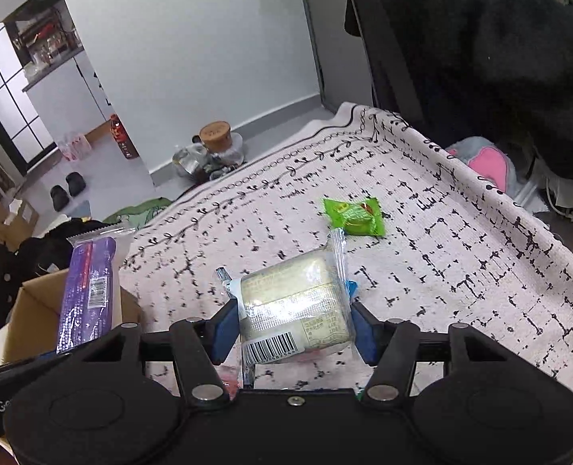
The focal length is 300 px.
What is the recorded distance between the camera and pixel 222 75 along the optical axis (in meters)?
1.14

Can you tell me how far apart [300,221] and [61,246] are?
0.98m

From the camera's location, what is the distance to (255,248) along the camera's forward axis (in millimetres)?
323

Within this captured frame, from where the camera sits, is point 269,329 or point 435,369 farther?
point 435,369

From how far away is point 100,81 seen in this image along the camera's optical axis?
91.1cm

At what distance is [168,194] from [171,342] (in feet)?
4.09

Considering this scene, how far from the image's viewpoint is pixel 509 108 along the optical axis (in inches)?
8.90

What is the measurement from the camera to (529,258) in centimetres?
20.2

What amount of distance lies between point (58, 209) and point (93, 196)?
29.0 centimetres

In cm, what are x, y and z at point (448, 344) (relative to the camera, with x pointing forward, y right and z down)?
(7.7, 4.9, 3.4)

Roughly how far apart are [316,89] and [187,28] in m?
0.69

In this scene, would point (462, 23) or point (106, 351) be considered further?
point (462, 23)

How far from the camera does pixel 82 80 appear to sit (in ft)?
5.37

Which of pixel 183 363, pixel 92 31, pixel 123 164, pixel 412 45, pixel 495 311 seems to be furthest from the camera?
pixel 123 164

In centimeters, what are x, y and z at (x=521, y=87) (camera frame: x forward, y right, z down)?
(19.2, 22.1, -13.8)

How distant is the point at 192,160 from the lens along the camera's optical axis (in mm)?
1128

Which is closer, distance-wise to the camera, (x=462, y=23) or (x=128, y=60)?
(x=462, y=23)

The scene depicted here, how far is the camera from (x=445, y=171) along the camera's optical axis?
0.926ft

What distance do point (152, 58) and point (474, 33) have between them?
1.15 meters

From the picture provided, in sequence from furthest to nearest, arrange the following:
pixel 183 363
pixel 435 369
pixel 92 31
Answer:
pixel 92 31
pixel 435 369
pixel 183 363

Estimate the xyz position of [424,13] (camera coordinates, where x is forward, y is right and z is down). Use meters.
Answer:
(0.266, 0.167, -0.271)

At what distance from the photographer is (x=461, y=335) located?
7.6 cm

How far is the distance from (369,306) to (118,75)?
1227mm
